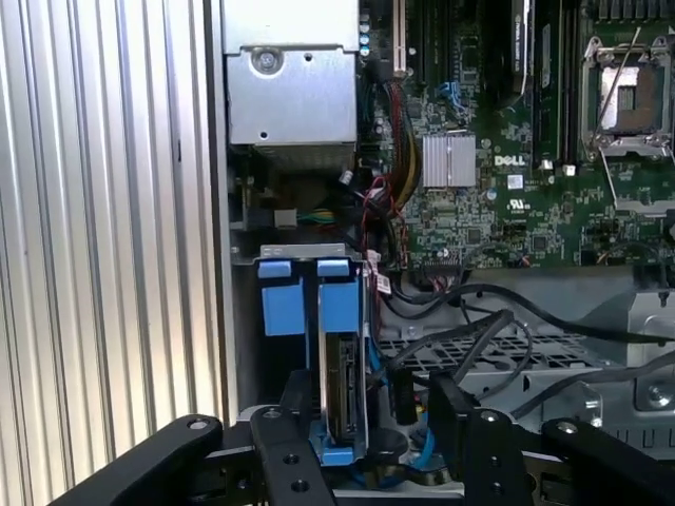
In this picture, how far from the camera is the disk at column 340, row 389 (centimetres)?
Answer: Its depth is about 22.9 cm.
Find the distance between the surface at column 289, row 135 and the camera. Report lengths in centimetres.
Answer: Approximately 20.3 cm.
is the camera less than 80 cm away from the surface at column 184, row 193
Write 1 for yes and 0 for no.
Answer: 1
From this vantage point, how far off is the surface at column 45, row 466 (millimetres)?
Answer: Roughly 373 mm.
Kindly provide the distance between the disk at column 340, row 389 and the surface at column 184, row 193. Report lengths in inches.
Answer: About 9.2 in apart.
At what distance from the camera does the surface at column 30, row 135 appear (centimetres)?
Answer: It's 35.3 cm away.
